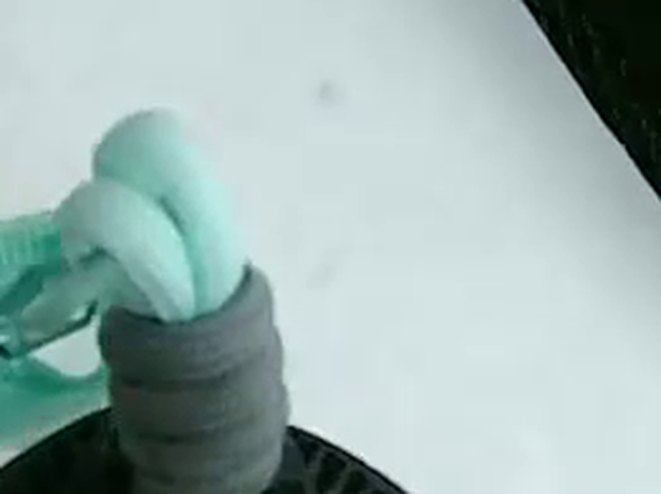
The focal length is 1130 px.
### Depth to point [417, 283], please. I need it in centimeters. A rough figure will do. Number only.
47

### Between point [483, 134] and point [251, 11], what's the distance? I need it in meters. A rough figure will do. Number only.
0.12

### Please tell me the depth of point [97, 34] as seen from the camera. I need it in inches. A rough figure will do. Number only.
17

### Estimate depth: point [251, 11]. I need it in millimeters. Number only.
481

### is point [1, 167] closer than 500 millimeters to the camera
yes

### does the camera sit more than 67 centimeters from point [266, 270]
no

